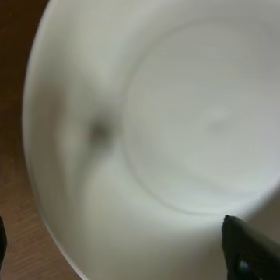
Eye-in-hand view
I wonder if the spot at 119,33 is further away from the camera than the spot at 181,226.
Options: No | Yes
No
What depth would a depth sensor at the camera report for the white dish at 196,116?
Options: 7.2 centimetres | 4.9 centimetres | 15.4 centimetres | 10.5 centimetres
15.4 centimetres
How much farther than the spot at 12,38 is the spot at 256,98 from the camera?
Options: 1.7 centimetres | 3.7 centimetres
3.7 centimetres
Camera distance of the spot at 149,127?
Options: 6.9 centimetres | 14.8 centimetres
14.8 centimetres
